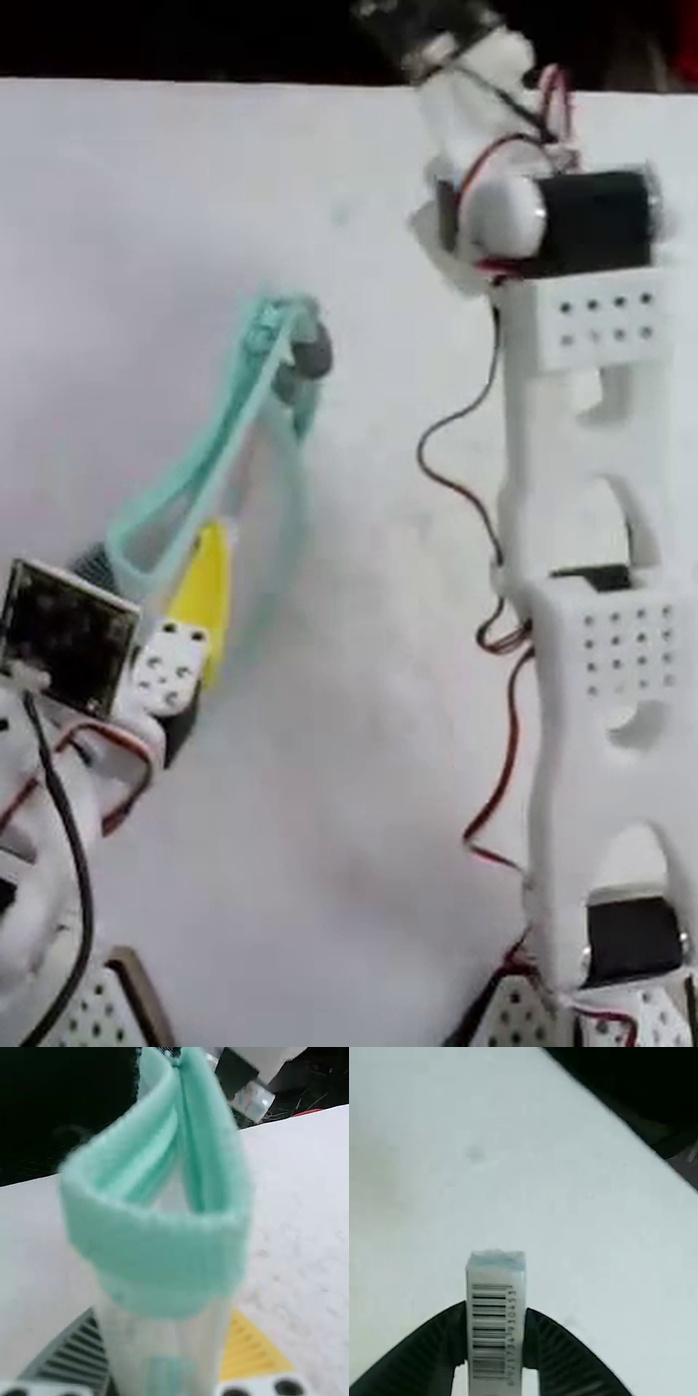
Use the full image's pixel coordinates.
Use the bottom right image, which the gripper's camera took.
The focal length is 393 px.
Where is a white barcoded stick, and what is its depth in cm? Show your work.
Pixel: (495, 1279)
Edge pixels: (468, 1354), (522, 1354)
Apparent size = 522 - 468 = 54 px
Actual size ~ 1.7 cm
Depth = focal length * actual size / apparent size = 393 * 1.7 / 54 = 12.4 cm
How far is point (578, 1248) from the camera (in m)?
0.295
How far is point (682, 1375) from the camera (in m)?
0.304
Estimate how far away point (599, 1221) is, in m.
0.304
